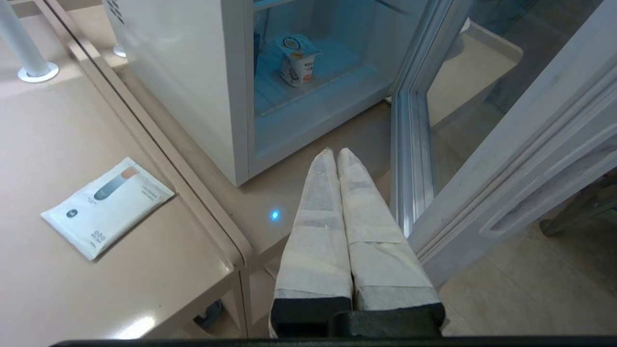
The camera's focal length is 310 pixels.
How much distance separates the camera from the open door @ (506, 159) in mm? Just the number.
198

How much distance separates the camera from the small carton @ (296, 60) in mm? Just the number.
468

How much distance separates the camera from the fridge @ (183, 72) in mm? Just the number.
369

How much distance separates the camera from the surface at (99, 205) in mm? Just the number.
404

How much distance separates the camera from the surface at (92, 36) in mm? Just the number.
621

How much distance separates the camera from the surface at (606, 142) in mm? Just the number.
168

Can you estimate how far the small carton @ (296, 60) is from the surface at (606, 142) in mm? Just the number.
384

